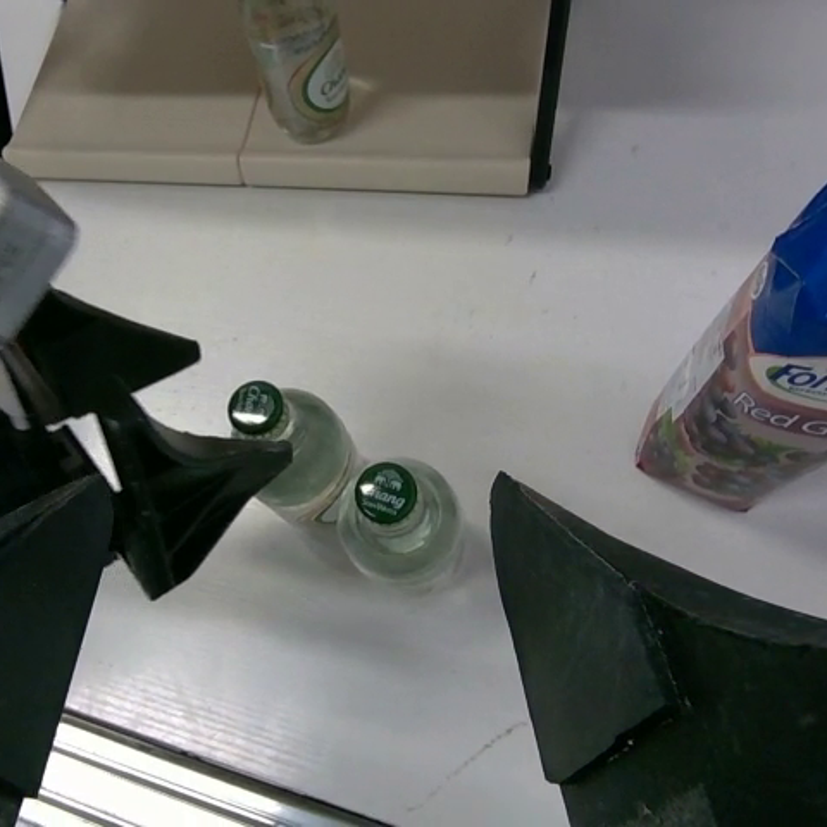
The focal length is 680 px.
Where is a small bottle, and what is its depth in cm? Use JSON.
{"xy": [293, 35], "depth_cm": 44.8}
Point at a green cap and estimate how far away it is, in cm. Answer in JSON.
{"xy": [385, 491], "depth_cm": 28.8}
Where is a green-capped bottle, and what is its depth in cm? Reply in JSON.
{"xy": [304, 495], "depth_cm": 35.7}
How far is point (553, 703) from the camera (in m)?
0.107
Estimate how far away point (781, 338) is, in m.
0.249
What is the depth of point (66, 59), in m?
0.634
